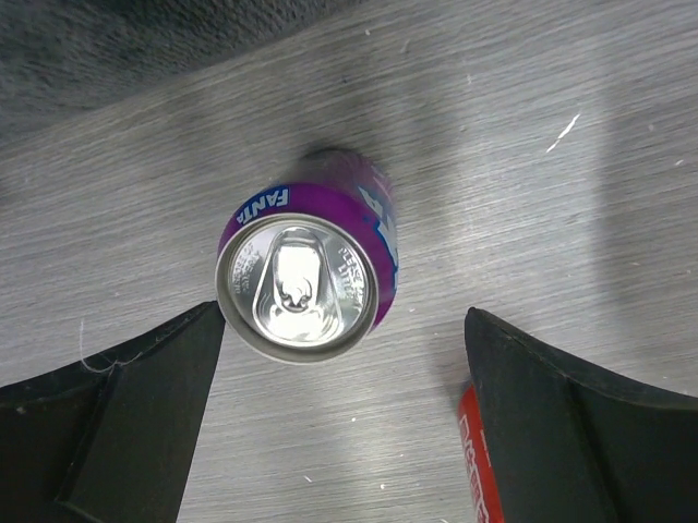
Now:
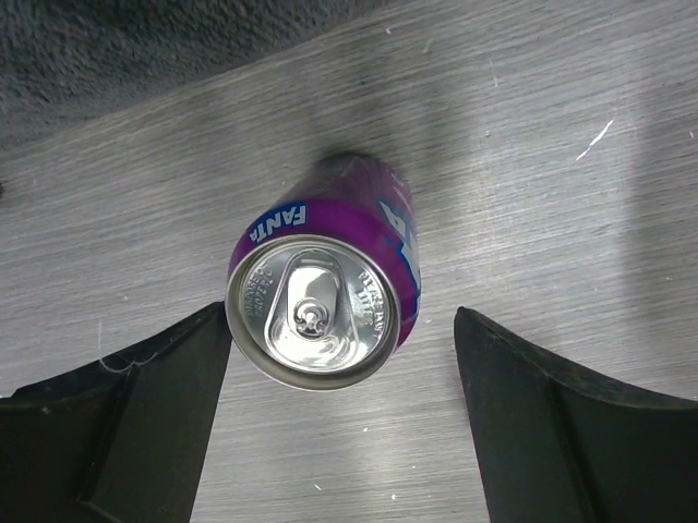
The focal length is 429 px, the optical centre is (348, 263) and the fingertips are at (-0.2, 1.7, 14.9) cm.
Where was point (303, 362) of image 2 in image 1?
[289, 336]
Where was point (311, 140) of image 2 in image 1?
[296, 136]
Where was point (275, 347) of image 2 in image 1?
[262, 323]
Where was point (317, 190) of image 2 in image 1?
[300, 178]
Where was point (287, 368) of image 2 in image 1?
[273, 344]
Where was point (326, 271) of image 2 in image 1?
[308, 248]
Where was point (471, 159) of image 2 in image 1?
[448, 153]
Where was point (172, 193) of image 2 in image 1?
[163, 189]
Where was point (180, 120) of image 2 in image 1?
[170, 118]
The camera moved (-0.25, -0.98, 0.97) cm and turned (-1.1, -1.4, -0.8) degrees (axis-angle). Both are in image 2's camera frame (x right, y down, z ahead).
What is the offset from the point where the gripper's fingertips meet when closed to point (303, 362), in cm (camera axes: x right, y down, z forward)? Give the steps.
Match in image 1: (289, 336)
Lens distortion: small
Without the rotation = (289, 336) rotated by (1.1, 1.4, 0.8) degrees = (299, 327)
Disparity in y = 327 − 362 = -35 px
Pixels from centre = 327 − 263 = 64 px
Depth = (focal length × move down − pixels from centre × move ahead) ÷ disparity = (429 × (-0.98) − 64 × 0.97) ÷ (-35) = (-420.42 − 62.08) ÷ (-35) = -482.5 ÷ (-35) = 13.8 cm
Right of the camera = (x − centre x) × depth ÷ focal length = (303 − 348) × 13.8 ÷ 429 = -1.4 cm
Down from the camera = (y − centre y) × depth ÷ focal length = (362 − 263) × 13.8 ÷ 429 = 3.2 cm
Offset = (right, down, depth) − fingertips = (-1.4, 3.2, 13.8) − (-0.2, 1.7, 14.9) = (-1.2, 1.5, -1.1) cm
Between the fingers? yes
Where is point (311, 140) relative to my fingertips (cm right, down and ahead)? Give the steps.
Match in image 1: (296, 136)
Lens distortion: small
Without the rotation = (296, 136) rotated by (1.1, 1.4, 0.8) degrees = (308, 127)
Disparity in y = 127 − 140 = -13 px
Pixels from centre = 127 − 263 = -136 px
Depth = (focal length × move down − pixels from centre × move ahead) ÷ disparity = (429 × (-0.98) − (-136) × 0.97) ÷ (-13) = (-420.42 − (-131.92)) ÷ (-13) = -288.5 ÷ (-13) = 22.2 cm
Right of the camera = (x − centre x) × depth ÷ focal length = (311 − 348) × 22.2 ÷ 429 = -1.9 cm
Down from the camera = (y − centre y) × depth ÷ focal length = (140 − 263) × 22.2 ÷ 429 = -6.4 cm
Offset = (right, down, depth) − fingertips = (-1.9, -6.4, 22.2) − (-0.2, 1.7, 14.9) = (-1.7, -8.1, 7.3) cm
Between the fingers? no
